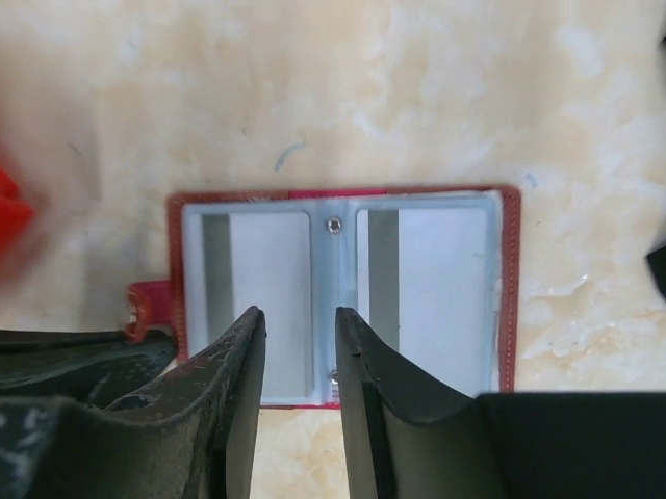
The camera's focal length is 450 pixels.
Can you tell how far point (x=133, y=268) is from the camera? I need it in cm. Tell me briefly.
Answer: Seen from the camera, point (x=133, y=268) lies at a depth of 21.6 cm.
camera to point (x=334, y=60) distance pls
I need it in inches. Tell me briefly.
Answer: Point (x=334, y=60) appears at a camera distance of 7.9 in.
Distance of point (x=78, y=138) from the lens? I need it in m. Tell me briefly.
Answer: The distance between the lens and point (x=78, y=138) is 0.210 m.
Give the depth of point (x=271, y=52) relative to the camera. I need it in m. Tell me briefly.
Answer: Looking through the camera, point (x=271, y=52) is about 0.201 m away.
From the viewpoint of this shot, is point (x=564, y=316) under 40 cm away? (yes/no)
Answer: yes
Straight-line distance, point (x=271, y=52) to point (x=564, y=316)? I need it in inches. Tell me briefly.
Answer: Straight-line distance, point (x=271, y=52) to point (x=564, y=316): 7.0 in.
